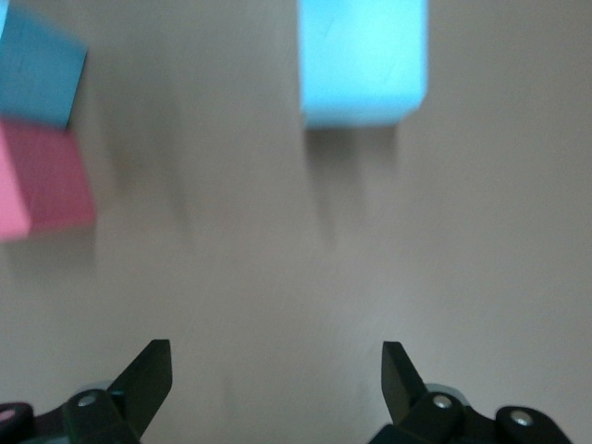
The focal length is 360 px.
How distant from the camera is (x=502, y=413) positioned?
98 mm

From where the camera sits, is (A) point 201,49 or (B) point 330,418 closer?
(A) point 201,49

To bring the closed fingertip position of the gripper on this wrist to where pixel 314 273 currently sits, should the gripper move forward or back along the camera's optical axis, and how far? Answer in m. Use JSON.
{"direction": "forward", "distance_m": 0.082}

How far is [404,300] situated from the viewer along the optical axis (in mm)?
246

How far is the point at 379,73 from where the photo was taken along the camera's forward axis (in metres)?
0.174

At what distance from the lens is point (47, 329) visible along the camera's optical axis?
0.257 meters

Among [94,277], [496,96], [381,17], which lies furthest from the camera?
[94,277]

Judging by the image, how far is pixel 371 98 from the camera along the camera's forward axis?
17.7cm

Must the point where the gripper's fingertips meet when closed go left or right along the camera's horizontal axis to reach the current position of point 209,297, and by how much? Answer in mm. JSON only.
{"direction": "left", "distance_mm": 52}

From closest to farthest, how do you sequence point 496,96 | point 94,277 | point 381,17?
1. point 381,17
2. point 496,96
3. point 94,277

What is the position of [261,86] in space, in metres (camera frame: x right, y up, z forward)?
(-0.025, 0.091, 0.233)

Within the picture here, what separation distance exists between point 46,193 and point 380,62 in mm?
197

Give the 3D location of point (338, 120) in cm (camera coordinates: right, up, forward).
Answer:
(2.5, 6.7, 22.7)

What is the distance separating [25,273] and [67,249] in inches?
1.46

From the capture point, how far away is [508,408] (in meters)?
0.100

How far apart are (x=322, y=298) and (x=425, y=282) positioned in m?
0.072

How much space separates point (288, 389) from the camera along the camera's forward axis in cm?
25.7

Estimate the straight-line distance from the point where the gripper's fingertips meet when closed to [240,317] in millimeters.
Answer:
92

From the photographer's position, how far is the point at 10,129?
0.621 feet

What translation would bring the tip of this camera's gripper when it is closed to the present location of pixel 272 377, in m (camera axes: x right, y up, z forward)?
(-0.009, -0.047, 0.092)

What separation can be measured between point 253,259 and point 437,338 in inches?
5.48

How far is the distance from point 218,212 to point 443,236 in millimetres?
152

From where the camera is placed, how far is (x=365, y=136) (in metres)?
0.234

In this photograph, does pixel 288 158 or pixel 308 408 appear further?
pixel 308 408

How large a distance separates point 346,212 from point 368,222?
1.6 centimetres

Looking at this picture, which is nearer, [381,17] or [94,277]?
[381,17]

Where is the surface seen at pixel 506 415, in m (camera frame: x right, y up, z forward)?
(0.056, -0.052, 0.096)
